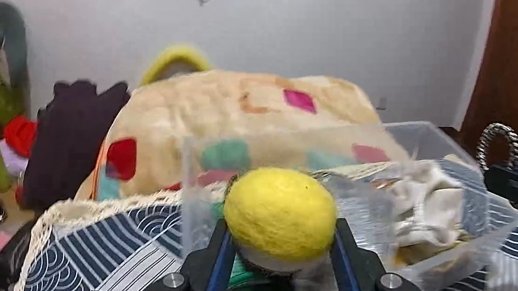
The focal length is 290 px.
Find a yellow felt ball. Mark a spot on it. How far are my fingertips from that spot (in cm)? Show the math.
Where the fingertips would meet: at (283, 230), depth ≈ 13.1 cm
Yellow felt ball: at (281, 214), depth ≈ 9.8 cm
Ahead = object depth - fingertip depth = 9.8 - 13.1 = -3.3 cm
Right of the fingertips ≈ 0.0 cm
Down from the fingertips ≈ -1.4 cm
Straight-line distance = sqrt(ahead^2 + right^2 + down^2) = sqrt((-3.3)^2 + 0.0^2 + (-1.4)^2) = 3.6 cm
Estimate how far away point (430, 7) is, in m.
1.521
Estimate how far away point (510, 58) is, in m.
1.491
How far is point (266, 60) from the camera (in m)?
1.464
